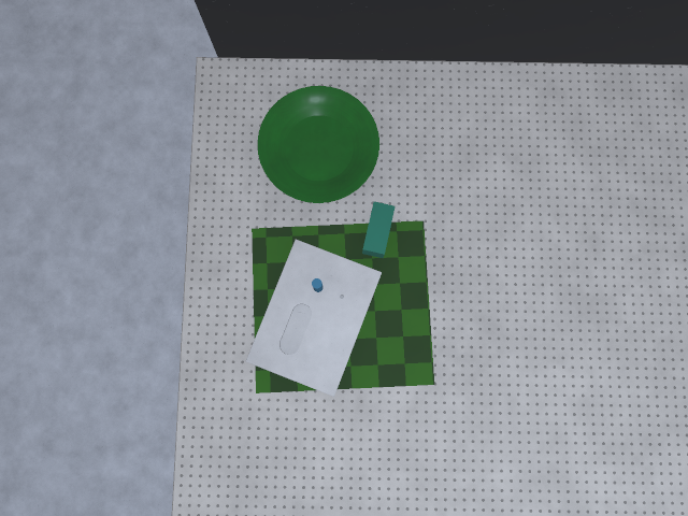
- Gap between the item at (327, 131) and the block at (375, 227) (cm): 3.2 centimeters
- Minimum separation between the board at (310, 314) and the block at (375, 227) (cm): 1.7 centimeters
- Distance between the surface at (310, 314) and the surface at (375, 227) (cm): 16.2 centimeters
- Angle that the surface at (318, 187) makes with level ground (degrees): 27 degrees
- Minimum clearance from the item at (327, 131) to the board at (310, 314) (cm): 5.7 centimeters
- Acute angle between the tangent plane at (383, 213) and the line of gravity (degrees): 90 degrees
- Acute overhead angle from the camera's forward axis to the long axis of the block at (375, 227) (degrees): 12 degrees
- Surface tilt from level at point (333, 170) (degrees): 1 degree
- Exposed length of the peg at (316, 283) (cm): 5.2 centimeters
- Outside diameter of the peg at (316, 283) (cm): 1.5 centimeters
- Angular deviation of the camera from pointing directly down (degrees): 9 degrees
